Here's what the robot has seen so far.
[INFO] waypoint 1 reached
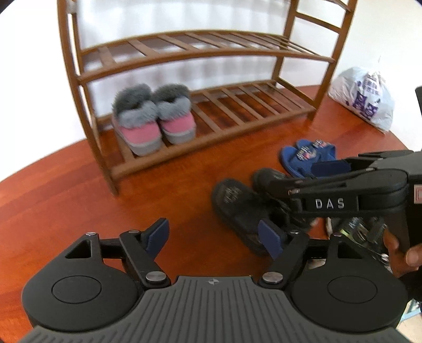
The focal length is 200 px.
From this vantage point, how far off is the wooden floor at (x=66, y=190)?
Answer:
35.6 centimeters.
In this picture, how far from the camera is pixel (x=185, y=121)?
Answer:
38.7 centimeters.
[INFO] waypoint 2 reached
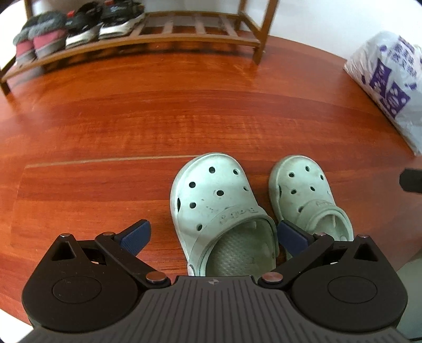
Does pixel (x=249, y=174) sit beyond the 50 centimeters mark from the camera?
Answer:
No.
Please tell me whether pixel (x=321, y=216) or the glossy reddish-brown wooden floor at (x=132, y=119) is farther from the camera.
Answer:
The glossy reddish-brown wooden floor at (x=132, y=119).
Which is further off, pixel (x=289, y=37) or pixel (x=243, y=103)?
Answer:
Pixel (x=289, y=37).
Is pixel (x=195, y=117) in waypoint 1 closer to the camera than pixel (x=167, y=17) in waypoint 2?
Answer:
No.
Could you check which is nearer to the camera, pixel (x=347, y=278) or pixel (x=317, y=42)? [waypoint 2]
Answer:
Pixel (x=347, y=278).
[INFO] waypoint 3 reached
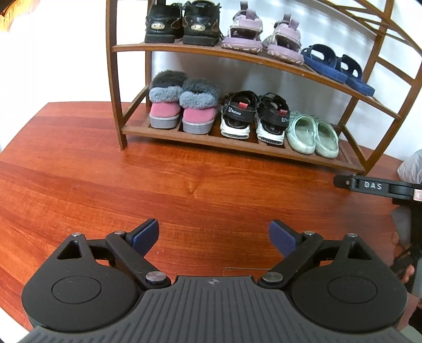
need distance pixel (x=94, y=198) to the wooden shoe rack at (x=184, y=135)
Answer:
23.6 centimeters.
